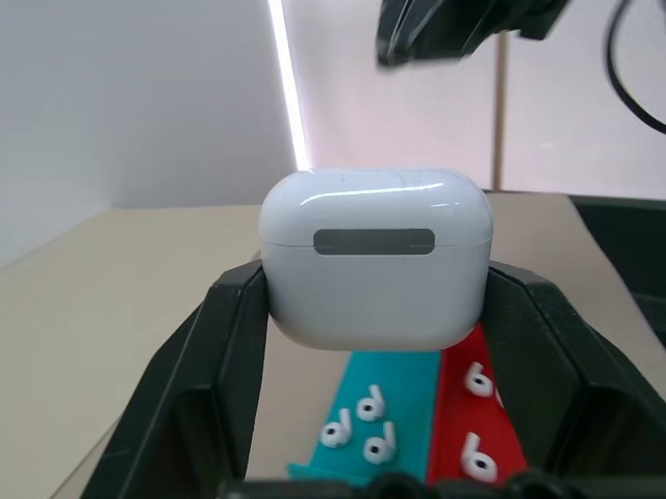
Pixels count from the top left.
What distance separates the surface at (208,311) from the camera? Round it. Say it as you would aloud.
Three inches.
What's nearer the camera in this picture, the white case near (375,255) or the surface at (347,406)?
The white case near (375,255).
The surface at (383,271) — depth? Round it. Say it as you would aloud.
Three inches.
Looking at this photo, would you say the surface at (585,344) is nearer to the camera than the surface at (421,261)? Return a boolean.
True
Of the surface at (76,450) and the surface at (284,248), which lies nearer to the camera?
The surface at (284,248).
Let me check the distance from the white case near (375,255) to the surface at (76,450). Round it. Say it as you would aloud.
Twelve inches.
